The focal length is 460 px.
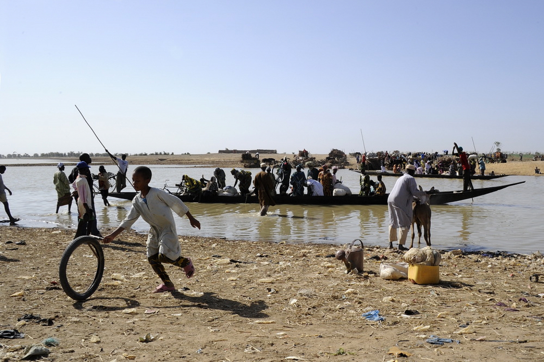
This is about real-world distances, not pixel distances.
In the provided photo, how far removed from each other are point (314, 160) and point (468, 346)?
2020 inches

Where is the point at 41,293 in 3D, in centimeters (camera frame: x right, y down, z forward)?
(-256, 125, 512)

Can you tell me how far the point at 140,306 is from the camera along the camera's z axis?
4730mm

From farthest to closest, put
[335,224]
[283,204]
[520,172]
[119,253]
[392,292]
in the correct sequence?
[520,172] > [283,204] > [335,224] > [119,253] > [392,292]

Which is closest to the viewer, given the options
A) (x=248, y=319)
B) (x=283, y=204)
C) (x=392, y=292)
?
(x=248, y=319)

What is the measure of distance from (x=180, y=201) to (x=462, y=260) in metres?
4.61

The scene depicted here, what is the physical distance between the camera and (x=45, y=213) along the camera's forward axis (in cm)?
1556

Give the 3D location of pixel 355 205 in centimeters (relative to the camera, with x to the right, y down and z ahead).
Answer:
(296, 88, 1633)

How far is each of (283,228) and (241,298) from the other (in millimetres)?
6998

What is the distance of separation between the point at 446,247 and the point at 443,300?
477 cm

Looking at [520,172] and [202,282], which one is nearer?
[202,282]

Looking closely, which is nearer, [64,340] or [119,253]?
[64,340]

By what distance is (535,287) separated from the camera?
211 inches

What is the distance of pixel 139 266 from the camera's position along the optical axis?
6660 mm

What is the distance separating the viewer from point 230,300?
4957mm

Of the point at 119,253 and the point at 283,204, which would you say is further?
the point at 283,204

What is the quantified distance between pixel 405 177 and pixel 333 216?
693 cm

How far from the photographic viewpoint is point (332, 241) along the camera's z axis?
10.3m

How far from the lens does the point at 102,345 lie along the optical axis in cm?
369

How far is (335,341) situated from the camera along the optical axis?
147 inches

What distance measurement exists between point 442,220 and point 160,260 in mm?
10426

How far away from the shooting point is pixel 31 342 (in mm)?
3715

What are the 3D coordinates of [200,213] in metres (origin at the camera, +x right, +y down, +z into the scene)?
(-2.40, 1.09, 15.37)
